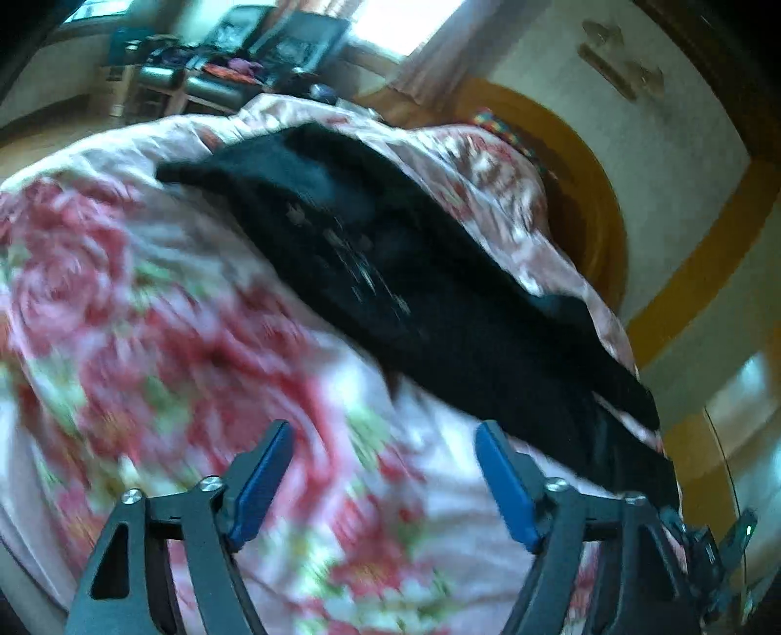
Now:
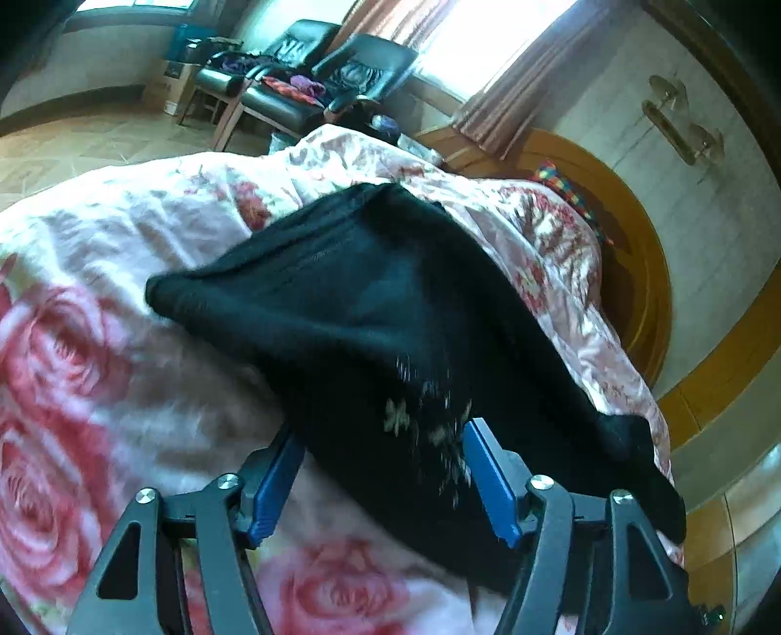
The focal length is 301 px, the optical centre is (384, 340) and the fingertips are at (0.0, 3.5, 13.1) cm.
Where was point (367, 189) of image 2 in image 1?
[292, 129]
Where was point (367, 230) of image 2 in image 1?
[289, 149]
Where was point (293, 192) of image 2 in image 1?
[237, 133]
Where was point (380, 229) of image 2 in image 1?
[296, 148]
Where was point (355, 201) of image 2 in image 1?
[282, 136]
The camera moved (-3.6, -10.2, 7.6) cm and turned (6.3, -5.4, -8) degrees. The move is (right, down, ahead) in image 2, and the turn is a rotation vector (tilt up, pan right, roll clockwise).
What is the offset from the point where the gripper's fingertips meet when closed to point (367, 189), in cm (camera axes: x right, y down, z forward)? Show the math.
In image 1: (292, 129)
Lens distortion: too large to triangulate
Depth by eye ≈ 22.7 cm
Right of the camera ≈ -1.4 cm
Down from the camera ≈ -12.5 cm
From the fingertips = (right, down, depth) − fingertips = (-1.4, -12.5, 22.7) − (0.0, 3.5, 13.1) = (-1.4, -16.0, 9.6) cm
Between the fingers? no
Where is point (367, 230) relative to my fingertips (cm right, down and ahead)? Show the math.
In image 1: (289, 149)
Lens distortion: too large to triangulate
Depth by eye ≈ 20.1 cm
Right of the camera ≈ -1.2 cm
Down from the camera ≈ -7.7 cm
From the fingertips = (right, down, depth) − fingertips = (-1.2, -7.7, 20.1) − (0.0, 3.5, 13.1) = (-1.2, -11.2, 7.0) cm
Between the fingers? no
